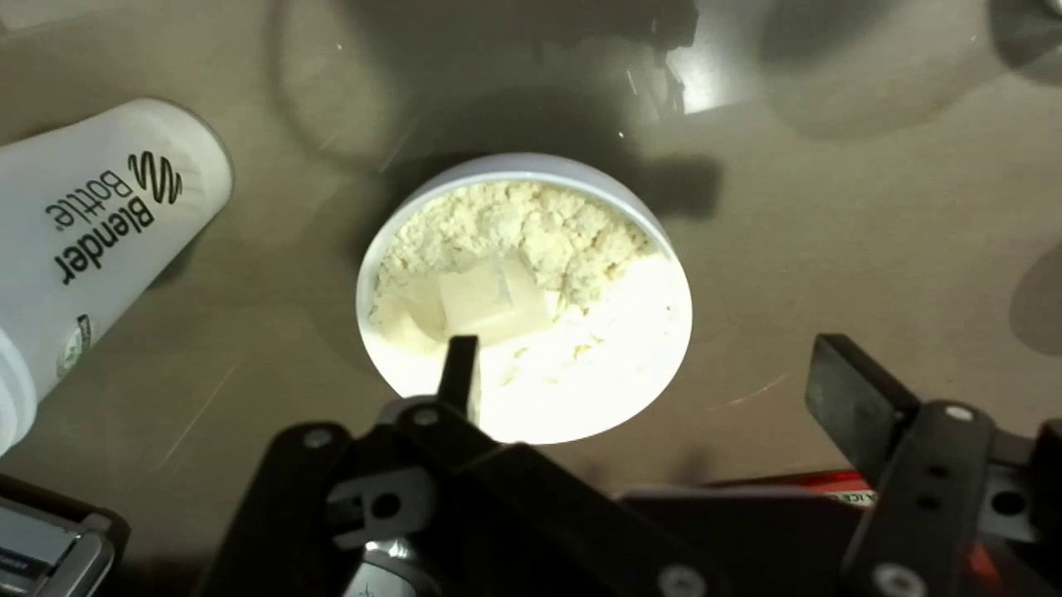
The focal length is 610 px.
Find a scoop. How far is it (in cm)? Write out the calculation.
Location: (492, 297)
Edges: (443, 314), (539, 287)
Size in the image = sqrt((539 - 443)**2 + (314 - 287)**2) = 100 px
Real size ~ 4.9 cm
Depth = focal length * real size / size in the image = 610 * 4.9 / 100 = 29.9 cm
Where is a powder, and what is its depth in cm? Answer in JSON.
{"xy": [587, 251], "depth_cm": 28.4}
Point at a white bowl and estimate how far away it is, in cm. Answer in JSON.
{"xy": [554, 428], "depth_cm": 33.7}
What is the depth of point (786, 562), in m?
0.082
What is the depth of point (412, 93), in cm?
30.6
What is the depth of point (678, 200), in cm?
33.1
